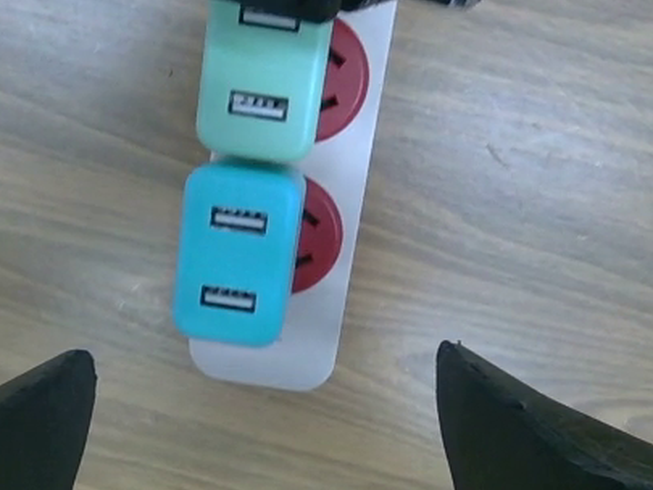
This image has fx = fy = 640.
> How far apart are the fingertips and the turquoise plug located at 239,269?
24 mm
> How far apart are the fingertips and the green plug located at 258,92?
61 mm
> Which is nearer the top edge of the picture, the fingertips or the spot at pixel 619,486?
the fingertips
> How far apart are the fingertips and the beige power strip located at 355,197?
61 mm
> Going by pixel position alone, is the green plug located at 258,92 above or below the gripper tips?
above
